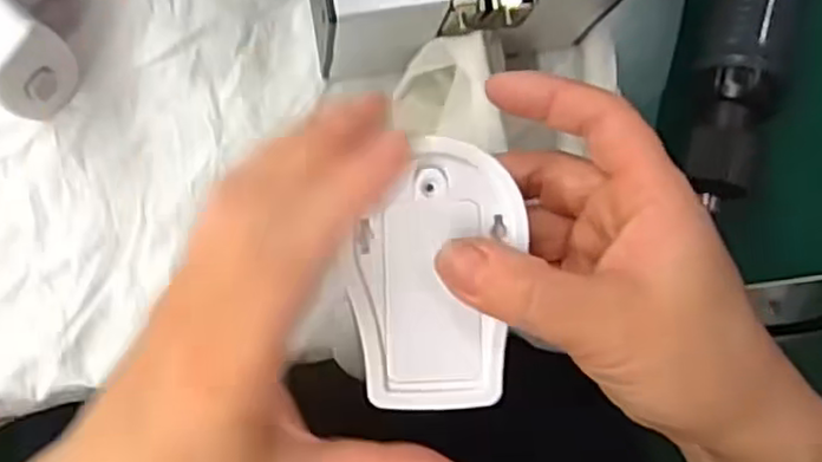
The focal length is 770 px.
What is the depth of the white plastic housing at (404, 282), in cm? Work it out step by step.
Opposite edges: (456, 140), (408, 412)
Physical size ≈ 9.1 cm
Apparent size = √((456 − 408)² + (412 − 140)²) = 276 px
Depth = focal length × physical size ÷ apparent size = 770 × 9.1 ÷ 276 = 25.4 cm
